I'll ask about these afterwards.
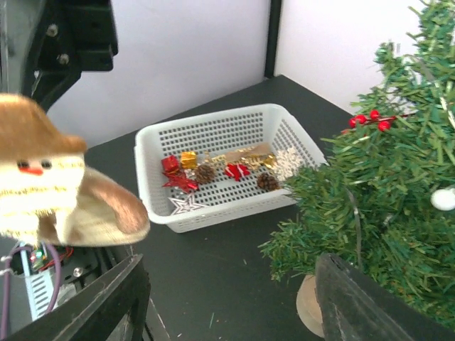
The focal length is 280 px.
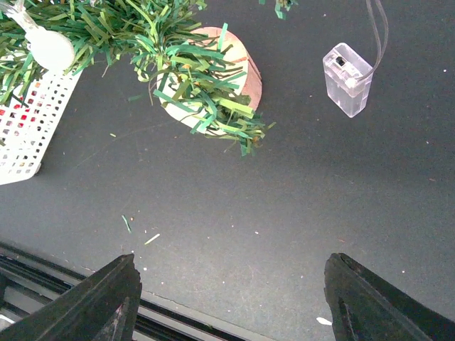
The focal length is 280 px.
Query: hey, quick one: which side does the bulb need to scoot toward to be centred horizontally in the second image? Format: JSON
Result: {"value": "right"}
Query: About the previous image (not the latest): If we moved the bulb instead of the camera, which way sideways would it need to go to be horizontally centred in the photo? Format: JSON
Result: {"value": "left"}
